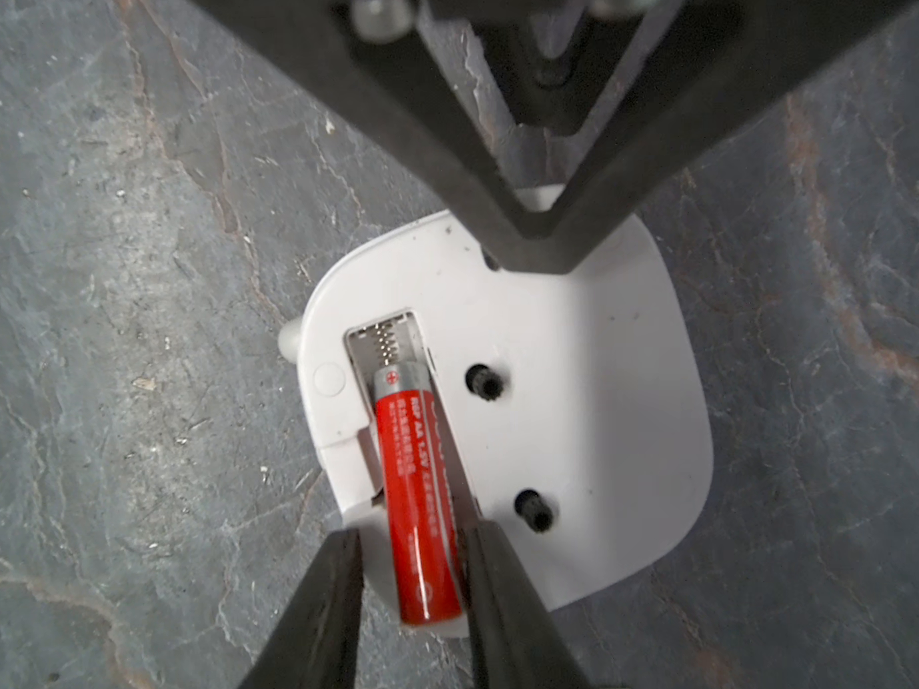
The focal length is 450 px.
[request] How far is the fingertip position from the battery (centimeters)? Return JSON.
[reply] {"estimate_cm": 1.3}
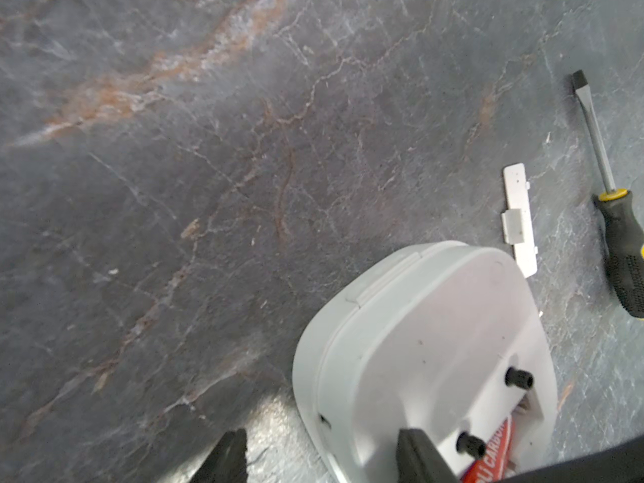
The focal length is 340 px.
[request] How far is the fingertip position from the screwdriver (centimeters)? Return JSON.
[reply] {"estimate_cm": 23.7}
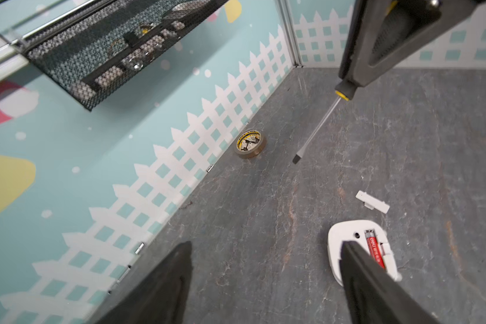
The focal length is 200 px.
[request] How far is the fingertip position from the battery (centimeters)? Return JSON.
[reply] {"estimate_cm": 28.9}
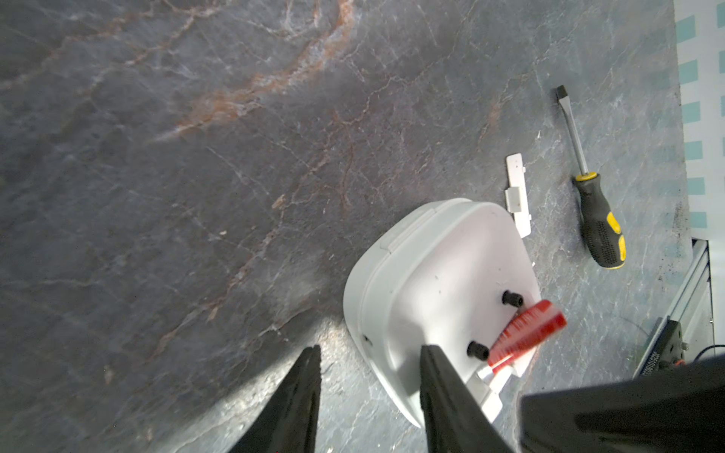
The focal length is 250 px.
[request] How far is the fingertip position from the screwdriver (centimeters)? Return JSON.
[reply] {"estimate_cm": 24.0}
